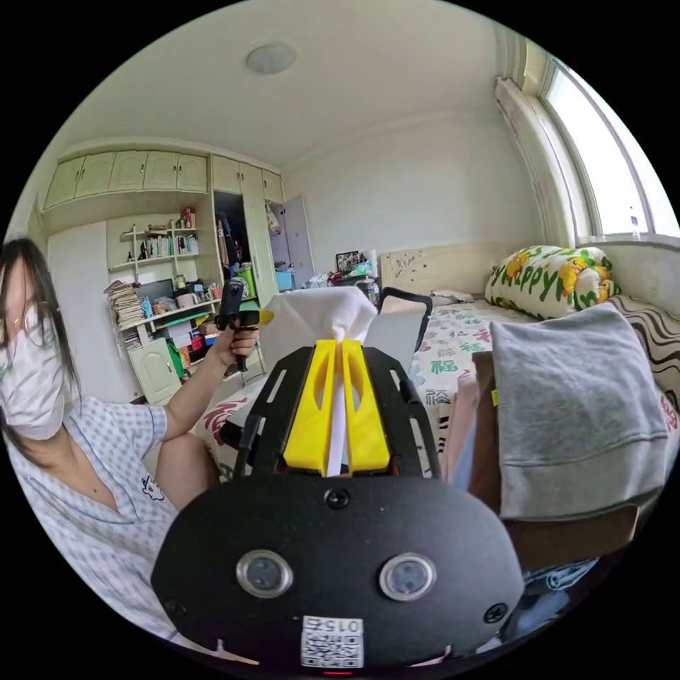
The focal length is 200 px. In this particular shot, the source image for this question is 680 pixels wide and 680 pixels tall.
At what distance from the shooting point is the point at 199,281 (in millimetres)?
2748

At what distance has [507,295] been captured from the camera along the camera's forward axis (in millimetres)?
1498

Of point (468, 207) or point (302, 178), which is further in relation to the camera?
point (302, 178)

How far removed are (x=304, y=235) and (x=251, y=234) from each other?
1.038m

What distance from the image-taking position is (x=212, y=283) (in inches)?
104.37

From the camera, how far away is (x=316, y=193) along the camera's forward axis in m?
3.069

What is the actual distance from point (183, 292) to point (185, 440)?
2.585 m

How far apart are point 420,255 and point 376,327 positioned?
5.894 ft

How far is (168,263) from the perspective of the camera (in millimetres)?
2292

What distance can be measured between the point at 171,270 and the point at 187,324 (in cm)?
93.1

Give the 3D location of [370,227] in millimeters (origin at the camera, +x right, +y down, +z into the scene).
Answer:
(535, -1852, 2890)

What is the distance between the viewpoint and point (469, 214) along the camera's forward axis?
2095 mm

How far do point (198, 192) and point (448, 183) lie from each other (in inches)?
144.83

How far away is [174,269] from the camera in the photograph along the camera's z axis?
2.383 metres

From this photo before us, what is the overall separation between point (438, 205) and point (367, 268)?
4.804 ft

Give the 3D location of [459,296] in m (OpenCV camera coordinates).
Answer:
(1.469, -0.553, 2.108)

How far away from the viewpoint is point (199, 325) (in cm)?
265.6

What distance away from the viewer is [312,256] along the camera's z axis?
3.557m

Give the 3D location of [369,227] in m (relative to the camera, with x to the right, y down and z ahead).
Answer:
(0.514, -1.857, 2.901)

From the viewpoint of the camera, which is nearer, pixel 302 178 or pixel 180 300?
pixel 180 300
